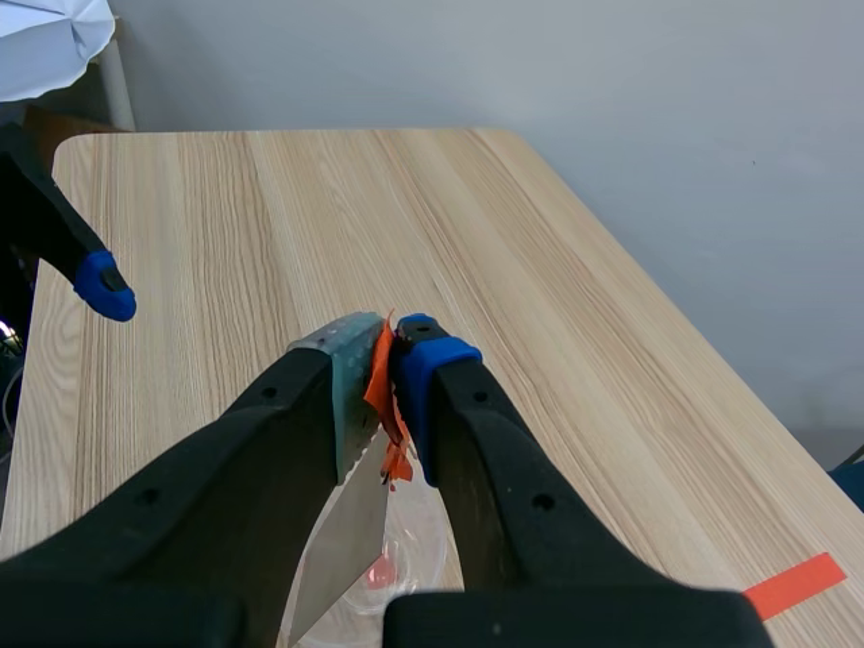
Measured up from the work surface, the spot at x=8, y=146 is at 23.2 centimeters.
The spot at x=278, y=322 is 0.0 centimeters above the work surface.
